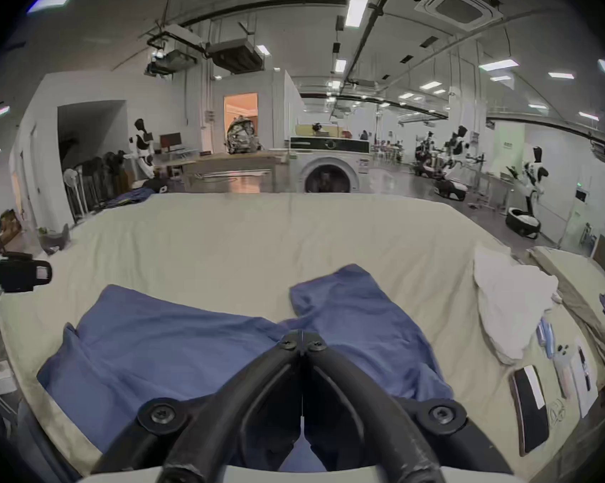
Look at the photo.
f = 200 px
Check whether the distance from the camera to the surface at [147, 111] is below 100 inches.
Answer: no
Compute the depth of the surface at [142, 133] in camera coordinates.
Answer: 252.8 centimetres
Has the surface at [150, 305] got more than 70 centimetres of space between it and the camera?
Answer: no
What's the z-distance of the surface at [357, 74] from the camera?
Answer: 569.9 centimetres
